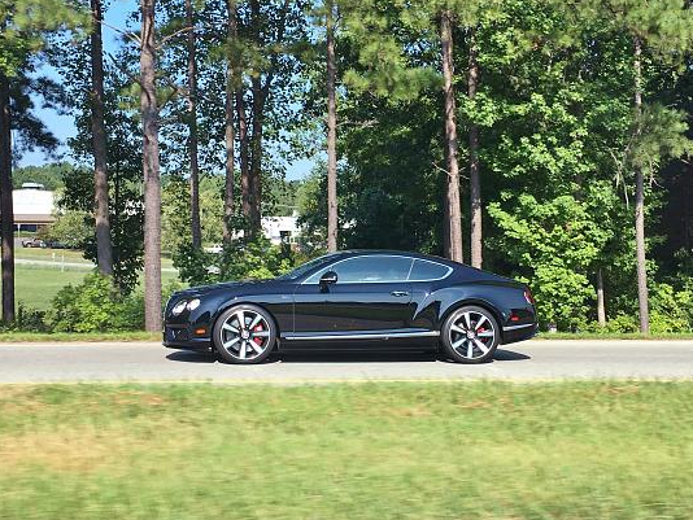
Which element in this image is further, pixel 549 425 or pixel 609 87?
pixel 609 87

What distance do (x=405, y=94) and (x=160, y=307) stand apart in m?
9.45

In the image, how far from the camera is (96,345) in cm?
1495

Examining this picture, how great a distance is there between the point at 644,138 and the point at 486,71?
583cm

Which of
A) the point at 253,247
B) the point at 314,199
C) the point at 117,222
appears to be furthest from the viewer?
the point at 314,199

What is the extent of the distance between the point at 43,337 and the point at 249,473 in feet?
35.9

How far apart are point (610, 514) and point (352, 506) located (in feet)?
5.16

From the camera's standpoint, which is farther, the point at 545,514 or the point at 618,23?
the point at 618,23

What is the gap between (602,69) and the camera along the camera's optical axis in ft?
105

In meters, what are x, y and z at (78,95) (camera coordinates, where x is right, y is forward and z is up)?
(-11.87, 39.86, 7.29)

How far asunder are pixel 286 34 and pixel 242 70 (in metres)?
11.0

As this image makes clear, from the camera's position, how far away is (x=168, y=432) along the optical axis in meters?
7.38

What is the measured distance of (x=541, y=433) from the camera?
7.59 meters

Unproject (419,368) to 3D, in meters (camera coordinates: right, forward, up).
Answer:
(0.95, 11.53, -1.41)

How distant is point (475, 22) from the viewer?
2618 centimetres

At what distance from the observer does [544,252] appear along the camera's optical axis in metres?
30.9

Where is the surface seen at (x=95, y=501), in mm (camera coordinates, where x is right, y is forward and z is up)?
(-1552, 5510, -1492)

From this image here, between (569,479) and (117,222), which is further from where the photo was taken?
(117,222)

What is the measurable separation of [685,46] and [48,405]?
80.4 feet

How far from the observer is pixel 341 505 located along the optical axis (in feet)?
18.0

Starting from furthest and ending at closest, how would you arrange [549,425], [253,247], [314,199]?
1. [314,199]
2. [253,247]
3. [549,425]

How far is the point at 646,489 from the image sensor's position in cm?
597

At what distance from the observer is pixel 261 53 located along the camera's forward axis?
26.4 metres
